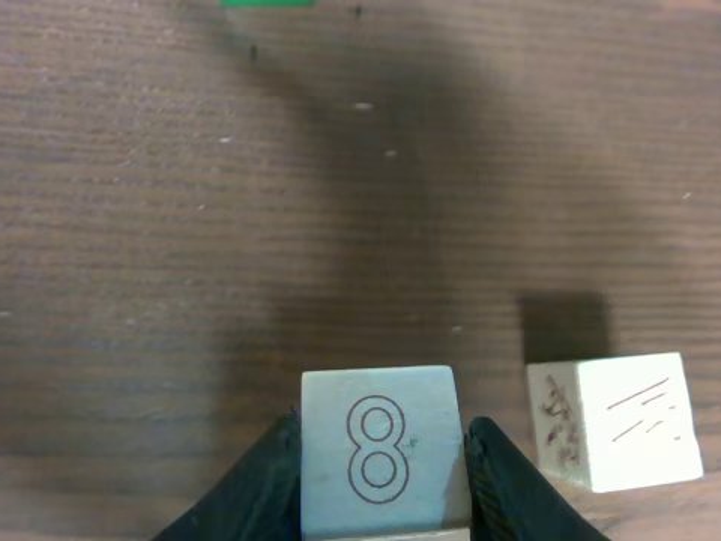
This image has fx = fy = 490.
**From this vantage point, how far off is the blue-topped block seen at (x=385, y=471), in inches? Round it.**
3 in

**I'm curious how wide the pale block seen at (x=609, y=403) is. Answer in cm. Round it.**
4 cm

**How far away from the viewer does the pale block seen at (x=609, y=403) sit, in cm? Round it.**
12 cm

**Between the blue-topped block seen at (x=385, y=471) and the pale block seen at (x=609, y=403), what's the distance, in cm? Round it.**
6 cm

